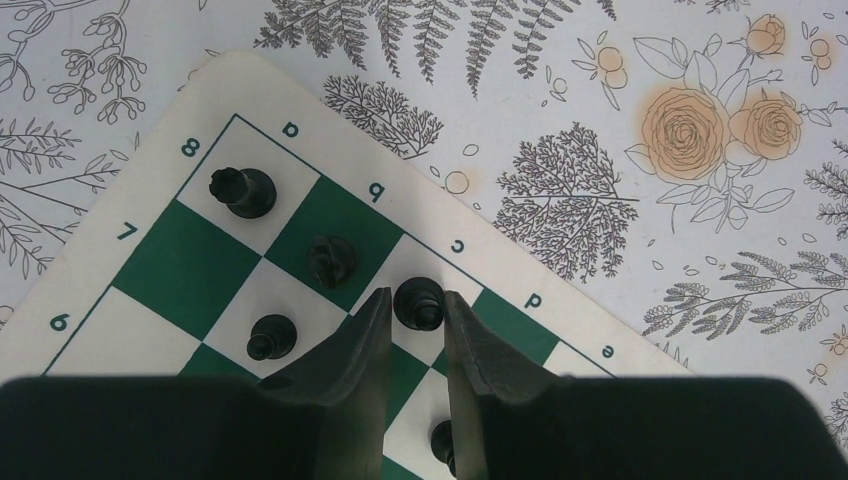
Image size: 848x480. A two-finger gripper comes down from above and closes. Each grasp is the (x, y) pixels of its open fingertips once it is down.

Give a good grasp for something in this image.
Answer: [[234, 361], [307, 309]]

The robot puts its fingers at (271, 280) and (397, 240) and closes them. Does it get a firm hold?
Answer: Yes

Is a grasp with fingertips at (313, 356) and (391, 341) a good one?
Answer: No

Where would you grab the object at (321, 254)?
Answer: [[289, 269], [381, 252]]

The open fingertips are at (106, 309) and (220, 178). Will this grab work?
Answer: No

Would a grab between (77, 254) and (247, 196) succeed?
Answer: No

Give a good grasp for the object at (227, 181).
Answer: [[199, 189], [297, 197]]

